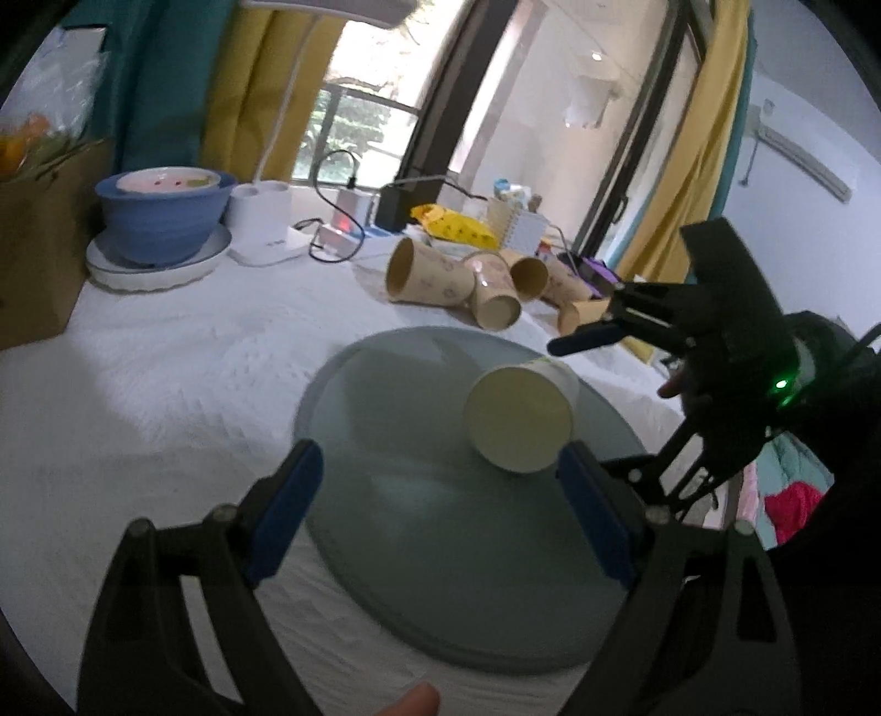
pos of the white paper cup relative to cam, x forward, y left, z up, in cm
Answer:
(20.4, -5.3, -3.7)
